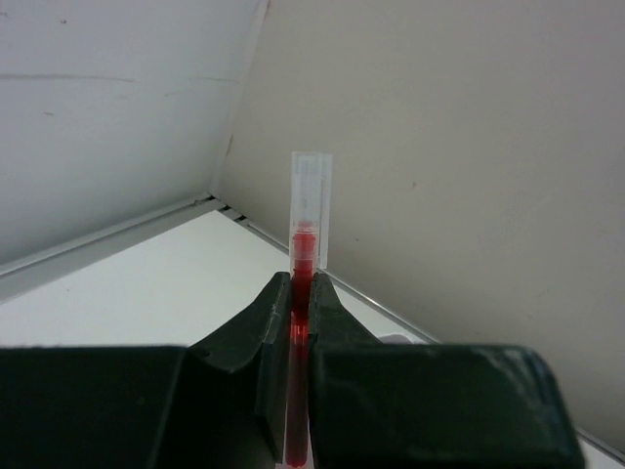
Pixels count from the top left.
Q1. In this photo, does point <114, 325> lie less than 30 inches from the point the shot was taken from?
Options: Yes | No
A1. Yes

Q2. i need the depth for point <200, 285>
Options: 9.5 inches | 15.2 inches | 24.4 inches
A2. 15.2 inches

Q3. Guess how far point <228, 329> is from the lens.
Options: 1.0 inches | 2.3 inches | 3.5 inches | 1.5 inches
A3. 3.5 inches

